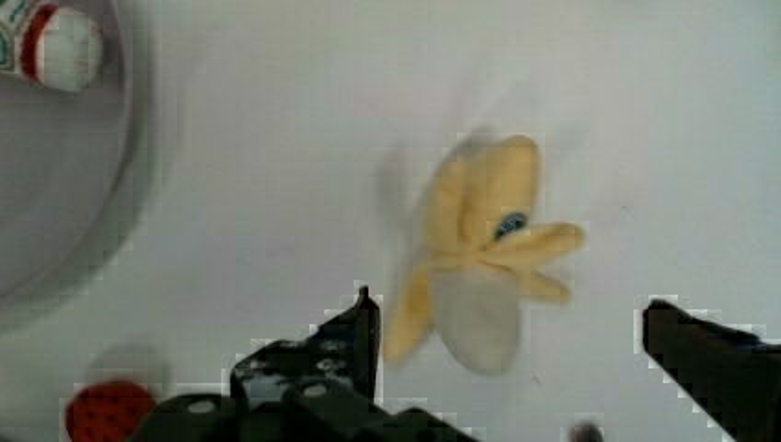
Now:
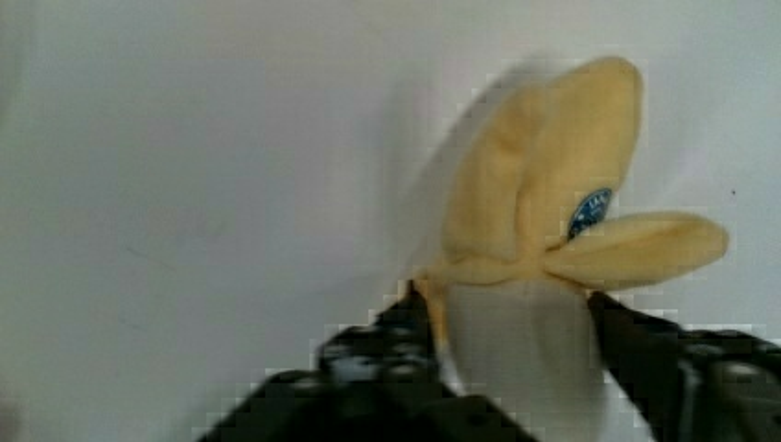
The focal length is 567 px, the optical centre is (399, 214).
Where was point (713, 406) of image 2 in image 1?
on the gripper
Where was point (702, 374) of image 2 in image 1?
on the gripper
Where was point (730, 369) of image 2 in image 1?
on the gripper
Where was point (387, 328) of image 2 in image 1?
on the gripper
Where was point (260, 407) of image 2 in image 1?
on the gripper
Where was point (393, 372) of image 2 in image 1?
on the gripper
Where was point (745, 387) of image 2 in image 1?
on the gripper
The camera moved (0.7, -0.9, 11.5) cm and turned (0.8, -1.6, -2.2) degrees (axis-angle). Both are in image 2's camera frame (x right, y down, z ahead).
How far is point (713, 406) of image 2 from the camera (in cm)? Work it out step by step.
In image 1: it moves with the camera, so can't triangulate
Depth ≈ 11.2 cm
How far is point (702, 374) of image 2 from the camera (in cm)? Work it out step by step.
In image 1: it moves with the camera, so can't triangulate
Depth ≈ 11.7 cm
